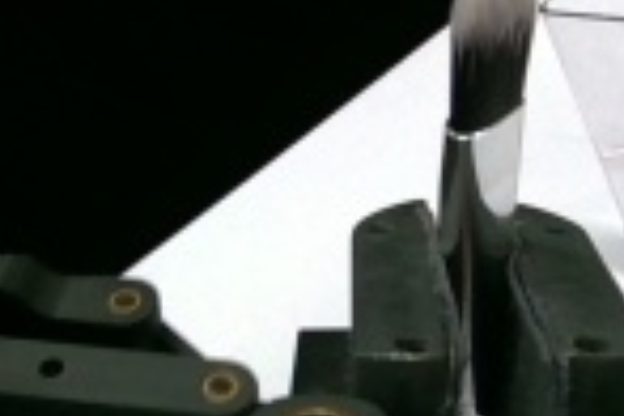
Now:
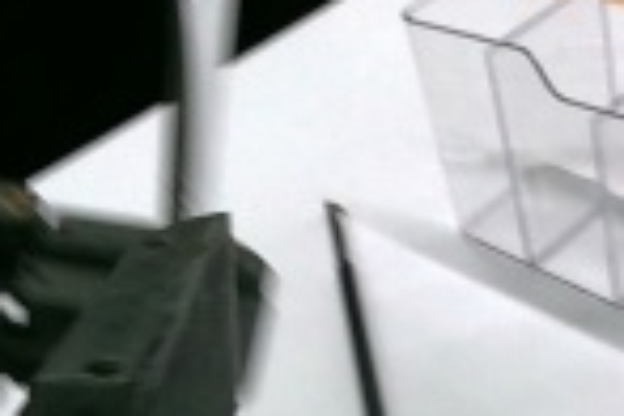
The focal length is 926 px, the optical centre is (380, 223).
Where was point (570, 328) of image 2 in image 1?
out of view
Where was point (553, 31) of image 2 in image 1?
out of view
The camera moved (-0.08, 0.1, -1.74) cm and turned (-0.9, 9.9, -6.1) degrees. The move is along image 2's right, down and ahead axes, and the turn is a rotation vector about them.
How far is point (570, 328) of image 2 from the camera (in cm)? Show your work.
Same point in image 1: out of view, so can't triangulate
Depth ≈ 32.8 cm
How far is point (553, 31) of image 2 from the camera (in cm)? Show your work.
Same point in image 1: out of view, so can't triangulate
Depth ≈ 33.3 cm
